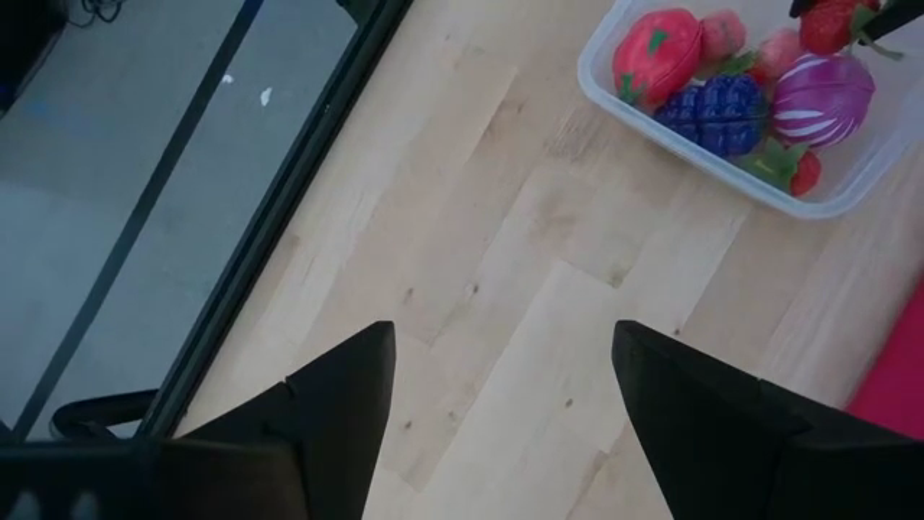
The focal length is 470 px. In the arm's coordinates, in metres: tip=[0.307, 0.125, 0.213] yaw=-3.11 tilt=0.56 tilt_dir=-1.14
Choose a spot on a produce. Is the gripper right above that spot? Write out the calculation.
Produce: at (823, 96)
Where the gripper would land: (557, 344)
Gap right in the image ≈ 0.151 m
Gap up in the image ≈ 0.134 m
Image right, in the arm's axes = (cos(yaw), sin(yaw)) = (cos(-3.11), sin(-3.11)) = (-1.000, -0.032)
Image up, in the arm's axes = (-sin(yaw), cos(yaw)) = (0.032, -1.000)
Move = gap right × image right + gap up × image up = 0.151 × (-1.000, -0.032) + 0.134 × (0.032, -1.000) = (-0.147, -0.139) m
New position = tip + move = (0.307, 0.125) + (-0.147, -0.139) = (0.160, -0.014) m
Distance to move = √((-0.147)² + (-0.139)²) = 0.202 m
Lined up (within 0.02 m)? 0.202 ≥ 0.02, so no
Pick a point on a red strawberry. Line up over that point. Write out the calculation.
Red strawberry: at (826, 33)
Where the gripper would land: (557, 344)
Gap right in the image ≈ 0.140 m
Gap up in the image ≈ 0.152 m
Image right, in the arm's axes = (cos(yaw), sin(yaw)) = (cos(-3.11), sin(-3.11)) = (-1.000, -0.032)
Image up, in the arm's axes = (-sin(yaw), cos(yaw)) = (0.032, -1.000)
Move = gap right × image right + gap up × image up = 0.140 × (-1.000, -0.032) + 0.152 × (0.032, -1.000) = (-0.135, -0.156) m
New position = tip + move = (0.307, 0.125) + (-0.135, -0.156) = (0.172, -0.031) m
Distance to move = √((-0.135)² + (-0.156)²) = 0.206 m
Lined up already (within 0.02 m)? 0.206 ≥ 0.02, so no
